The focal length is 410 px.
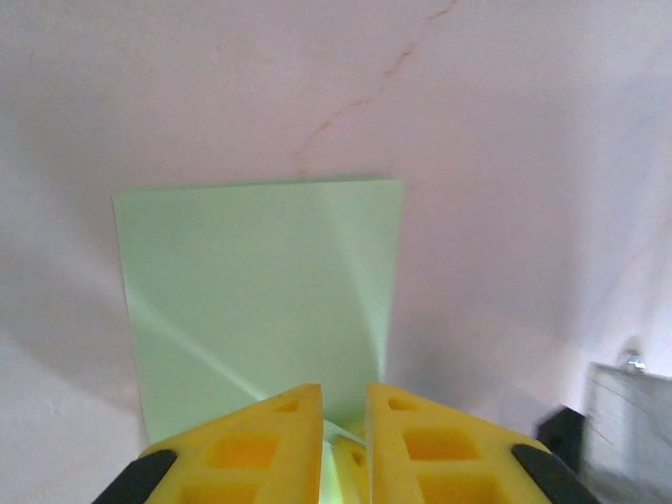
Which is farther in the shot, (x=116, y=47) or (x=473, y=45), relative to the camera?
(x=473, y=45)

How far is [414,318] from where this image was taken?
0.636 ft

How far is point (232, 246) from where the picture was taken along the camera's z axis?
0.441 feet

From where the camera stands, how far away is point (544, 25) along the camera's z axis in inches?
7.52

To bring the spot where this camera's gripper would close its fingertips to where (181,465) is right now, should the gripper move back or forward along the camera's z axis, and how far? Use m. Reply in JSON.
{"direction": "back", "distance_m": 0.034}

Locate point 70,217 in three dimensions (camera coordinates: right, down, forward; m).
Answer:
(-0.070, -0.009, 0.107)

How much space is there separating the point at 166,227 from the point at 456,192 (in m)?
0.125

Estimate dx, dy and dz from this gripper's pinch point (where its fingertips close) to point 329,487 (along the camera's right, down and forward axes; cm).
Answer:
(-0.5, 6.8, 8.4)

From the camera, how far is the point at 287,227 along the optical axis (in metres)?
0.144

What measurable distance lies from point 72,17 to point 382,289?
0.445ft

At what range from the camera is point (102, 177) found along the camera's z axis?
10.9cm

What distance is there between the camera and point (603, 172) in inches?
10.16

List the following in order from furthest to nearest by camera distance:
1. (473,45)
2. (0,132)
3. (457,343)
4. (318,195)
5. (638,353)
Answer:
(638,353) > (457,343) > (473,45) > (318,195) > (0,132)

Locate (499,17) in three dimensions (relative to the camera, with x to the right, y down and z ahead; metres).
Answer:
(0.069, -0.099, 0.174)

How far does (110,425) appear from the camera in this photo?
0.419 feet

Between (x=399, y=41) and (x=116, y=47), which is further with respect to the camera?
(x=399, y=41)

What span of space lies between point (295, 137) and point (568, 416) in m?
0.155

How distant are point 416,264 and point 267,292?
72mm

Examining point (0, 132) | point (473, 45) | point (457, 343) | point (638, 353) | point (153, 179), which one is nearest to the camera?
point (0, 132)

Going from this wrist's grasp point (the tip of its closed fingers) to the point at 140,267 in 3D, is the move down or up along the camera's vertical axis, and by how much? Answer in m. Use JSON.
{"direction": "up", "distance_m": 0.030}

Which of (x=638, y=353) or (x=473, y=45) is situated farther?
(x=638, y=353)

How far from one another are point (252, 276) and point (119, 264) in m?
0.041

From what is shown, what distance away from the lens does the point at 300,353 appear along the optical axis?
0.530 ft

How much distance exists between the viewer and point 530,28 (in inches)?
7.33

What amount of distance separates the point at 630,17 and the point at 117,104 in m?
0.270

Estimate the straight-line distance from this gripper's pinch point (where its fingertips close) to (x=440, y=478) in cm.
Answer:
3.9

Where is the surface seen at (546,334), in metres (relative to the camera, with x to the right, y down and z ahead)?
(0.140, 0.055, 0.273)
